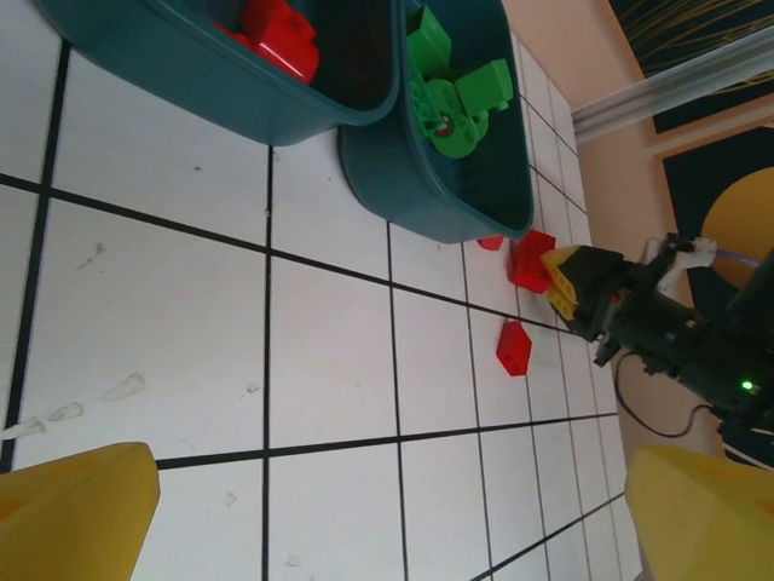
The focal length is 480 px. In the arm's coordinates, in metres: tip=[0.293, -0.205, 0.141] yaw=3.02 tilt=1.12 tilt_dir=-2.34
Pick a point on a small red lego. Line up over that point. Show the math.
Small red lego: pixel (514, 345)
Going straight down, the gripper lands at: (107, 465)
Offset right in the image: about 0.310 m
Offset up in the image: about 0.099 m
Image right, in the arm's axes = (cos(yaw), sin(yaw)) = (cos(3.02), sin(3.02)) = (-0.993, 0.121)
Image up, in the arm's axes = (-sin(yaw), cos(yaw)) = (-0.121, -0.993)
Move = offset right * image right + offset up * image up = 0.310 * (-0.993, 0.121) + 0.099 * (-0.121, -0.993) = (-0.320, -0.061) m
Target = tip + move = (0.293, -0.205) + (-0.320, -0.061) = (-0.027, -0.266) m
Length of the move = sqrt((-0.320)^2 + (-0.061)^2) = 0.326 m
Lined up before the move (within 0.02 m)? 0.326 >= 0.02, so no
